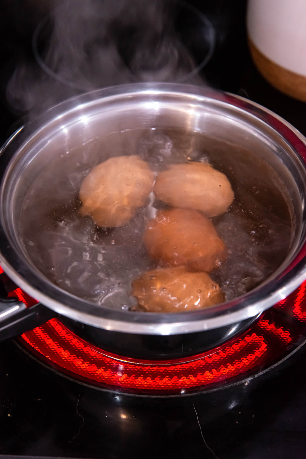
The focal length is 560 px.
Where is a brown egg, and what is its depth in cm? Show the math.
Position in the image: (174, 290)
Opposite edges: (132, 289), (222, 294)
Size in the image = √((222 - 132)² + (294 - 289)²) = 90 px
Real size ≈ 5.6 cm
Depth = focal length · real size / size in the image = 560 · 5.6 / 90 = 34.8 cm
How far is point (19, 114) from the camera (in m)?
0.525
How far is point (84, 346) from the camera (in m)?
0.384
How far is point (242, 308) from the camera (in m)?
0.308
